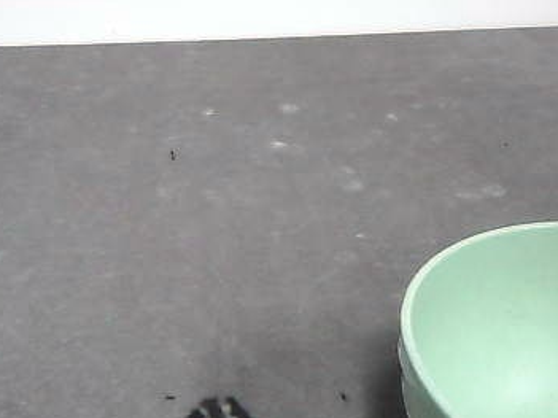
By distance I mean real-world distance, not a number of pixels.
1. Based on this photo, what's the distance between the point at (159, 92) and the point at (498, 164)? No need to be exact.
around 11 inches
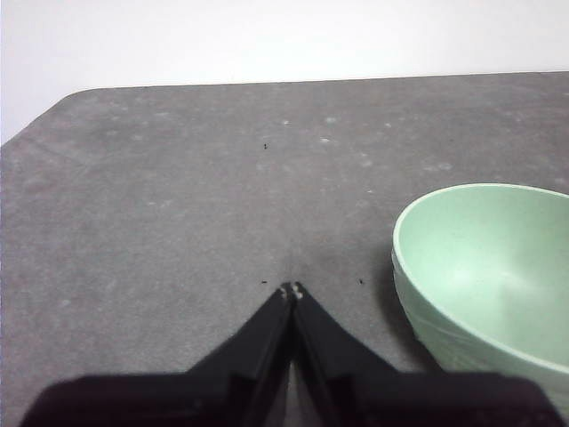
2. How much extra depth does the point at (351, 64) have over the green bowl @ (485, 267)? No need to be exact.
around 18 inches
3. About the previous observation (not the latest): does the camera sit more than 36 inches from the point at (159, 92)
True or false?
false
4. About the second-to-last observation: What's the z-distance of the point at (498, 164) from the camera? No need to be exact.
around 20 inches
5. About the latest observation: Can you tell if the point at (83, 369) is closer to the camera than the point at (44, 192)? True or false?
true
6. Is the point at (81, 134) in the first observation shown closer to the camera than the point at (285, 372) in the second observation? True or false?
false
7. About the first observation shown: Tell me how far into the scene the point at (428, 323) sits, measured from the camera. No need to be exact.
around 10 inches
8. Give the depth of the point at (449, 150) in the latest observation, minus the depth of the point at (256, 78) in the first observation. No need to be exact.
-6 inches
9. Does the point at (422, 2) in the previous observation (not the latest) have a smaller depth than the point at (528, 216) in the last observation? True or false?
false
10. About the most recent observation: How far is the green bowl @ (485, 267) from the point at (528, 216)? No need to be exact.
around 2 inches
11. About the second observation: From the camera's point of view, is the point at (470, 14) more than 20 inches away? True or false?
true
